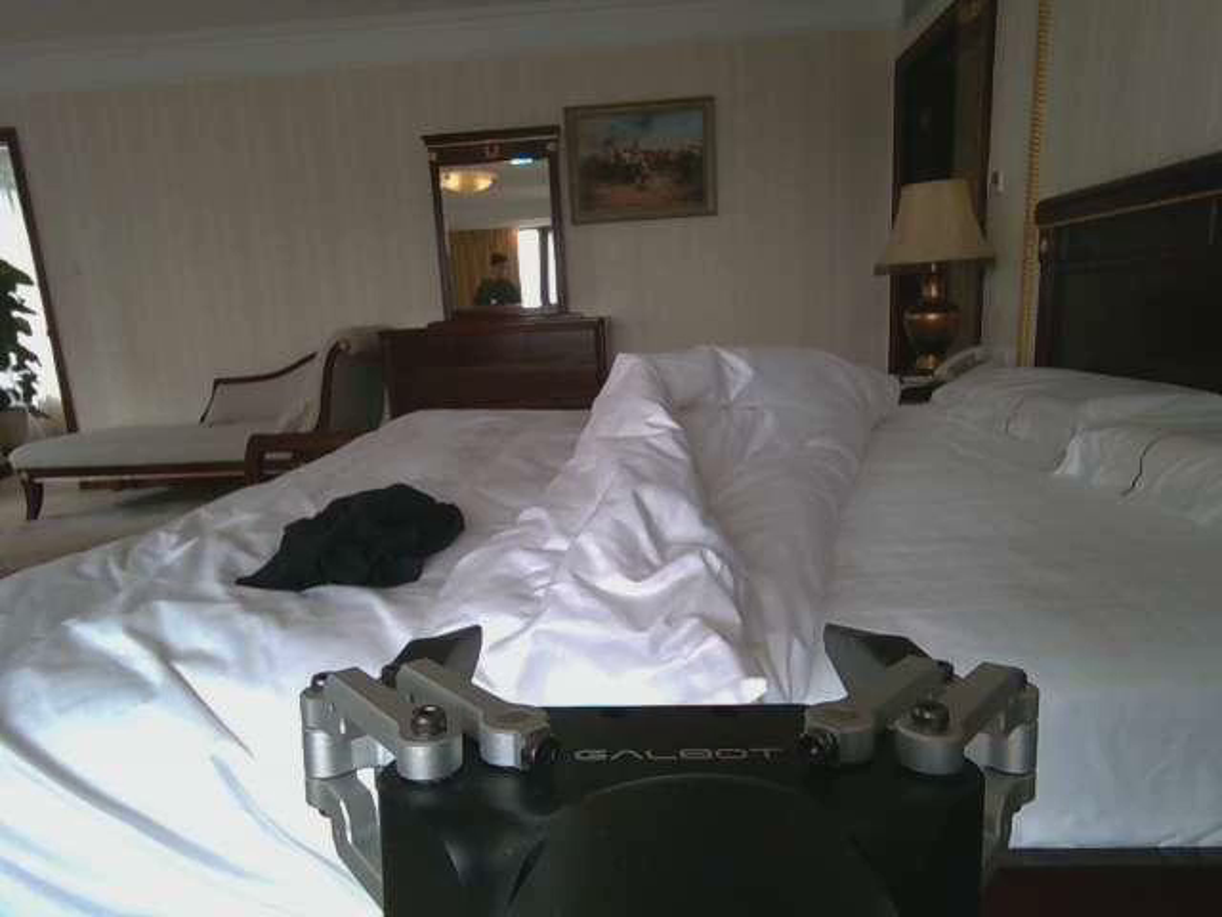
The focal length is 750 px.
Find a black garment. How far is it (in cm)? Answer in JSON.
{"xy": [375, 535], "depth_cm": 96.8}
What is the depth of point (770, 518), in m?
0.918
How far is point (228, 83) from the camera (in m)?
4.050
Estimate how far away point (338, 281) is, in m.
4.255
